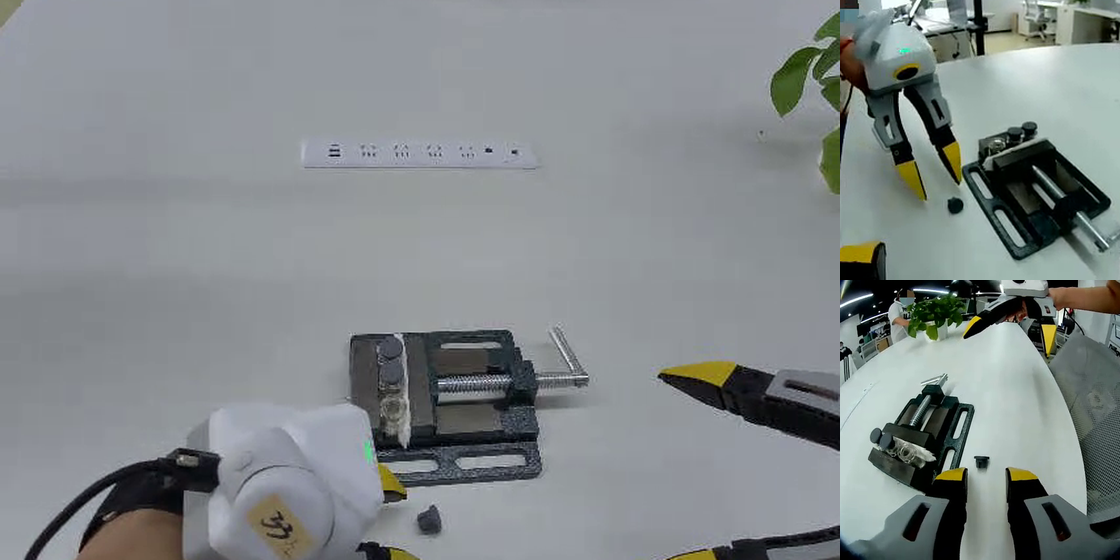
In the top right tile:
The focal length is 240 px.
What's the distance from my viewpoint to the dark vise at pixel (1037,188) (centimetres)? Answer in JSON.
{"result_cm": 25.7}
